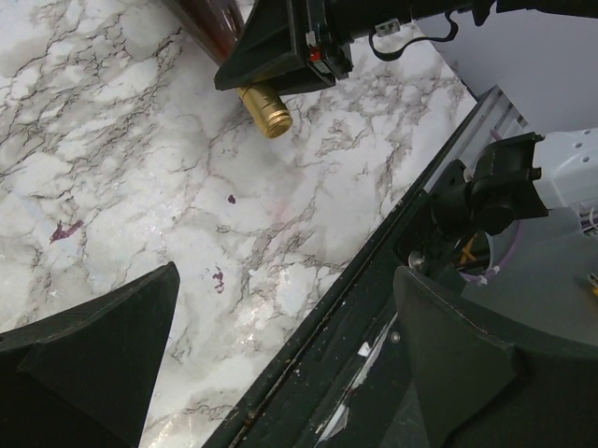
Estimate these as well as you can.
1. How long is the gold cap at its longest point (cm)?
4.5
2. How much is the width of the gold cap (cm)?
2.6
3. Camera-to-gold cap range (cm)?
29.1
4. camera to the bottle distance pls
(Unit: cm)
30.4
